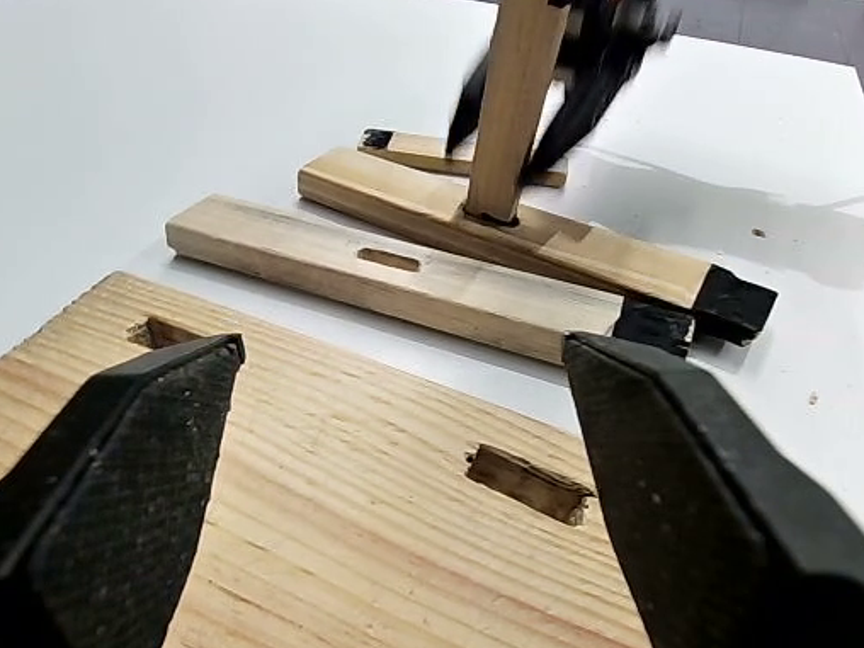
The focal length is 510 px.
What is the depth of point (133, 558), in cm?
6.3
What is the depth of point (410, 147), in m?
0.330
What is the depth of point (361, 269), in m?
0.236
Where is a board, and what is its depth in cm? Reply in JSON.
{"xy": [417, 204], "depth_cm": 27.8}
